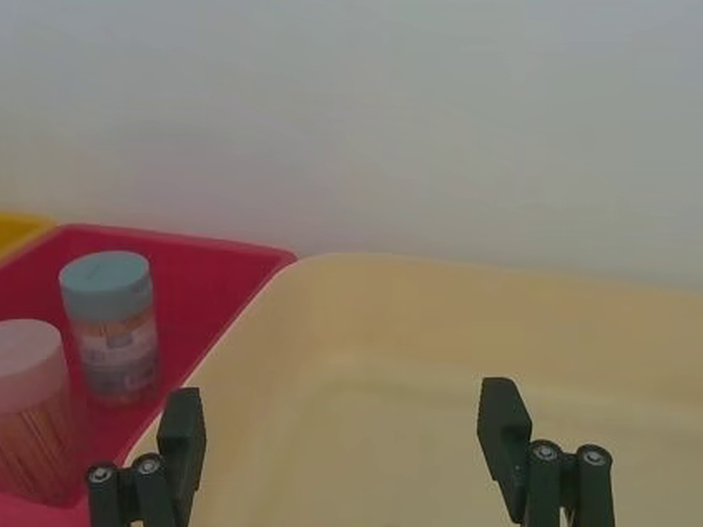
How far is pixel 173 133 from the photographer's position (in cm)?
45.0

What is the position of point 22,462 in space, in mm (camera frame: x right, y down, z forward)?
(-150, 91, 286)

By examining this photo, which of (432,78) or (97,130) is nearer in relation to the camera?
(432,78)

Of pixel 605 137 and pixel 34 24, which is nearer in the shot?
pixel 605 137

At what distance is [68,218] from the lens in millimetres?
501

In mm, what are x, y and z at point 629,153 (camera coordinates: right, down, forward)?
(161, -64, 390)

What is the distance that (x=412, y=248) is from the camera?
0.443 metres

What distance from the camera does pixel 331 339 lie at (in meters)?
0.420

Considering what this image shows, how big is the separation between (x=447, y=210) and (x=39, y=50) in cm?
30.4

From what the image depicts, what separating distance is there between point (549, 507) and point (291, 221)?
0.340 metres

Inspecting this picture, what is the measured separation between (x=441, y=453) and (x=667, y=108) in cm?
23.0

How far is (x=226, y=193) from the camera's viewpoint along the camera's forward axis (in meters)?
0.460

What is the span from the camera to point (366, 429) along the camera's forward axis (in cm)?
37.3

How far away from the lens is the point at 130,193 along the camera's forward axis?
480 mm

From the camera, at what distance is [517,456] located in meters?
0.155

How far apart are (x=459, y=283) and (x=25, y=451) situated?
252mm

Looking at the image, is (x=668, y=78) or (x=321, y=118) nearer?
(x=668, y=78)

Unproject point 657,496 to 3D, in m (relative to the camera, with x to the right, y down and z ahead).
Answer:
(0.153, 0.117, 0.331)

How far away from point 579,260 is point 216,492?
0.264 metres

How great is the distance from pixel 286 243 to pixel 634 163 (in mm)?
228

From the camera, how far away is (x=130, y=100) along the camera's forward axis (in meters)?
0.447
